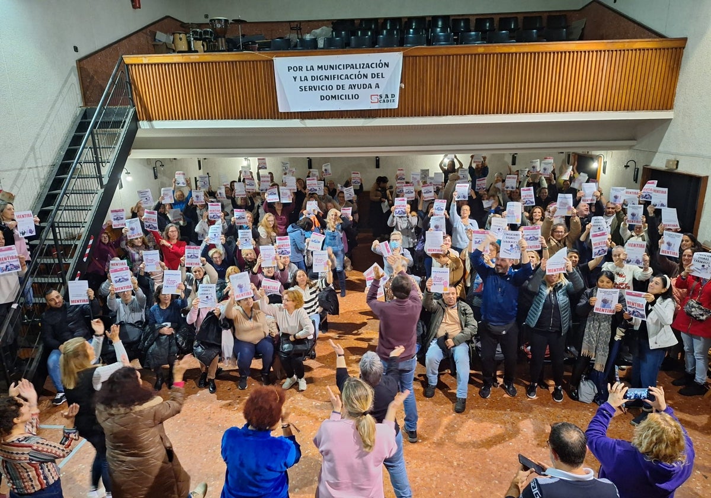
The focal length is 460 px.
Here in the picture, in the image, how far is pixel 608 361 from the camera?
4.91m

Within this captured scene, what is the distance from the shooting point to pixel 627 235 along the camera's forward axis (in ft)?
21.5

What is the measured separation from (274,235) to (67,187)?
2.98 m

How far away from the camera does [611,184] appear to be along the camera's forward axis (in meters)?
9.91

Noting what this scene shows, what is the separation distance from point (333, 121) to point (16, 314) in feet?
18.4

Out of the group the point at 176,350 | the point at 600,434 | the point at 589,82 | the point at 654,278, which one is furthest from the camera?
the point at 589,82

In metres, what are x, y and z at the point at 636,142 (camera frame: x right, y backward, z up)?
(5.37, -8.77, 2.04)

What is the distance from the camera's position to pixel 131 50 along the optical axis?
33.0 ft

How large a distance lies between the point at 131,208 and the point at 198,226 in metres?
2.76

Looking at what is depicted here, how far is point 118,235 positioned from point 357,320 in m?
4.36

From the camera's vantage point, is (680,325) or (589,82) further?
(589,82)

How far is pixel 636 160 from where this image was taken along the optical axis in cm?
872

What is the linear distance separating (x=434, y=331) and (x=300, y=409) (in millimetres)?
1717

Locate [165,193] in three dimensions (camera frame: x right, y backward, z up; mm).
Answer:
(-3399, -8195, 992)

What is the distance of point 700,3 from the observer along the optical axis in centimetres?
691

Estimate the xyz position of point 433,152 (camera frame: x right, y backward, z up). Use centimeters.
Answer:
(153, -899, 190)

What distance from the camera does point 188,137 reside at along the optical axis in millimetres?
9219

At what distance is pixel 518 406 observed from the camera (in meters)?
5.02

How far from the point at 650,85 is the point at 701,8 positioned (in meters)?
1.23

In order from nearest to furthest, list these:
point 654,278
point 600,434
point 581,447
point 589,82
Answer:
point 581,447
point 600,434
point 654,278
point 589,82

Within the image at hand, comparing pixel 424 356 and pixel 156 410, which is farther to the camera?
pixel 424 356

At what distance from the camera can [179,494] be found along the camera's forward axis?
3.13m

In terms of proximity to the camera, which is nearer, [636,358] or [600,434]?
[600,434]
